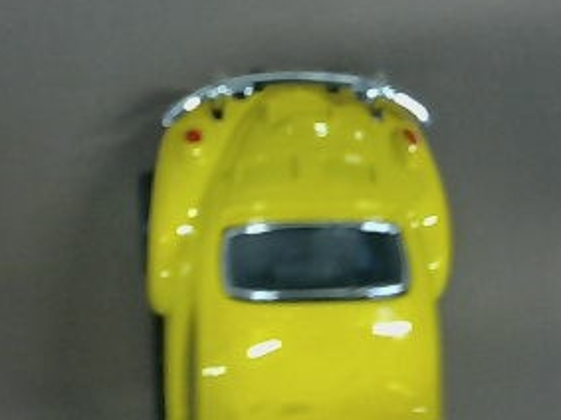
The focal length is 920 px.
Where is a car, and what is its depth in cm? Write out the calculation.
Position in the image: (296, 260)
Edge pixels: (163, 364), (441, 364)
Span in pixels = 441 - 163 = 278 px
Real span ~ 4.0 cm
Distance from the camera = focal length * real span / span in pixels = 920 * 4.0 / 278 = 13.2 cm
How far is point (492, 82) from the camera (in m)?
0.157
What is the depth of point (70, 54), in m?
0.147
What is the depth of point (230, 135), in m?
0.137
